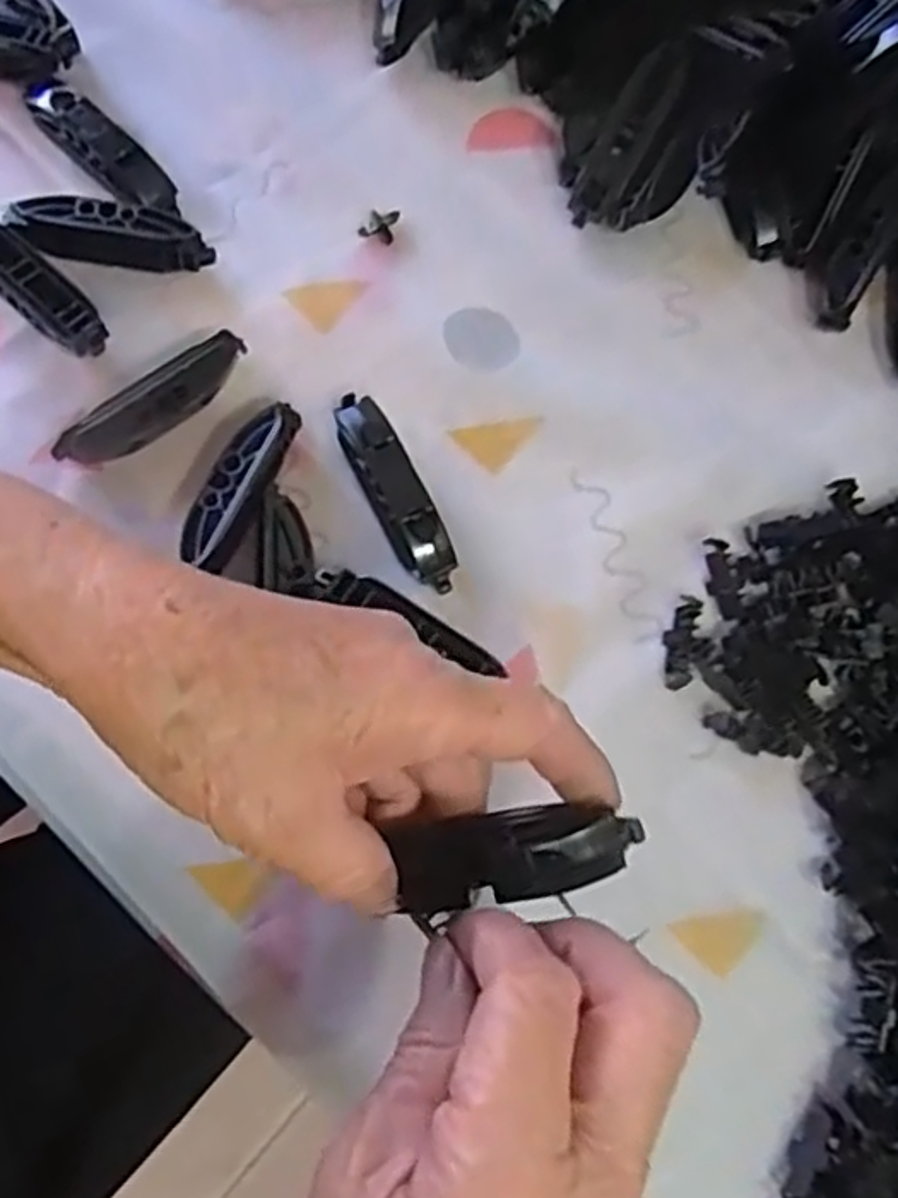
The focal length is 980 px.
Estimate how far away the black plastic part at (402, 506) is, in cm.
37.3
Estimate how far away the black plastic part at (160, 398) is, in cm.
37.5
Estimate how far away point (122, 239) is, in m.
0.387
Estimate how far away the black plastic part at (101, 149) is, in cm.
40.3
